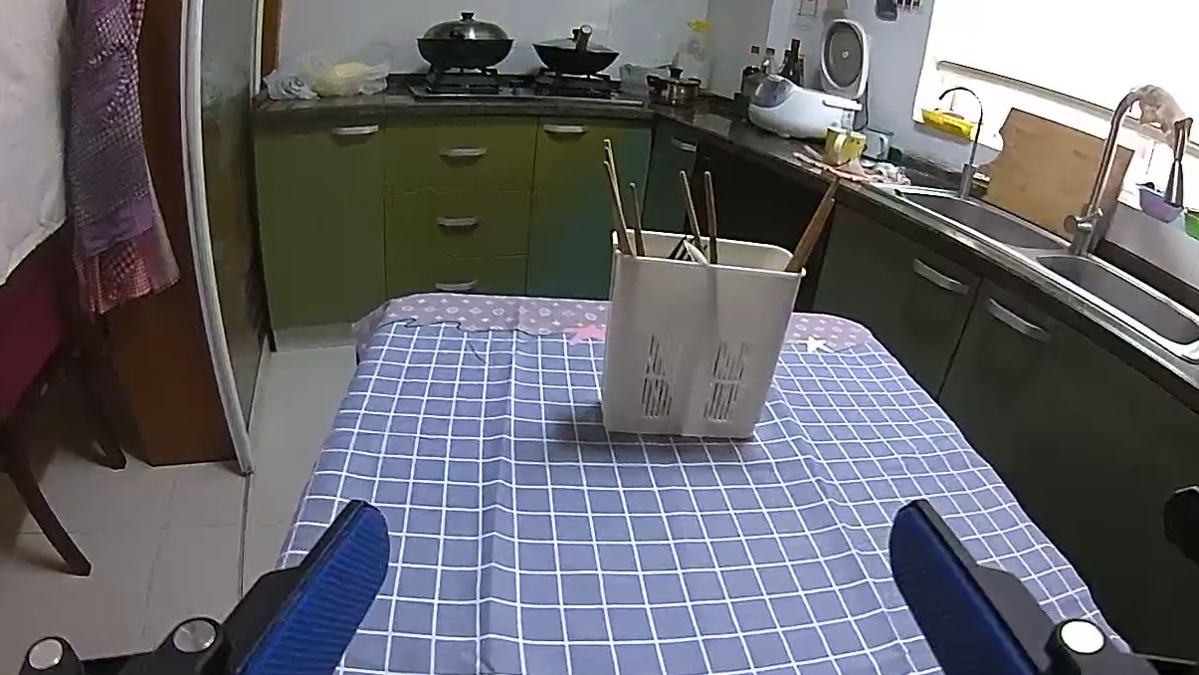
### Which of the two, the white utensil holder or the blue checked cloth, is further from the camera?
The white utensil holder.

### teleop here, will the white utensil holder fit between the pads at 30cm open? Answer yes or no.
Yes.

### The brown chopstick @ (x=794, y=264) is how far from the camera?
~46.5cm.

